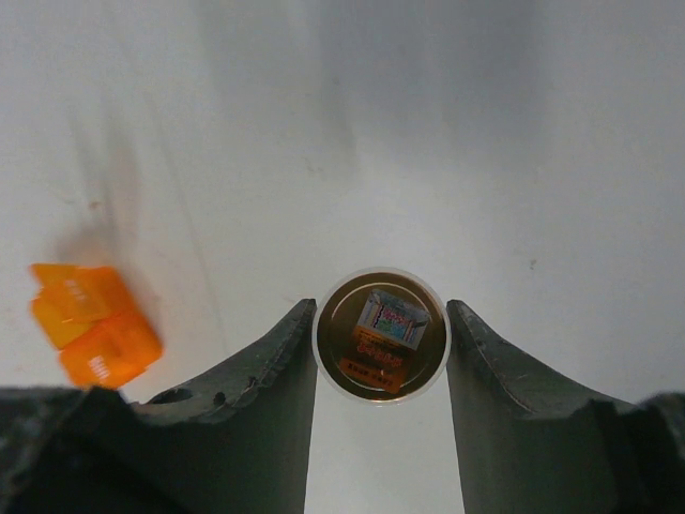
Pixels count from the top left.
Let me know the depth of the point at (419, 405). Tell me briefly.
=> The point at (419, 405) has a depth from the camera of 21.2 centimeters.
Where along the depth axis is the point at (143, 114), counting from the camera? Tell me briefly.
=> The z-distance from the camera to the point at (143, 114) is 22.8 centimeters.
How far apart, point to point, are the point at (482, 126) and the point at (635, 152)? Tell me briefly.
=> Going straight from the point at (482, 126) to the point at (635, 152) covers 6.0 centimeters.
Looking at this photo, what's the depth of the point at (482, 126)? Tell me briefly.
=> The distance from the camera to the point at (482, 126) is 18.4 centimeters.
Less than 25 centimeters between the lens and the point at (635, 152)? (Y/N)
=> Y
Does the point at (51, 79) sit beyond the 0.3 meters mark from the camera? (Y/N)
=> N
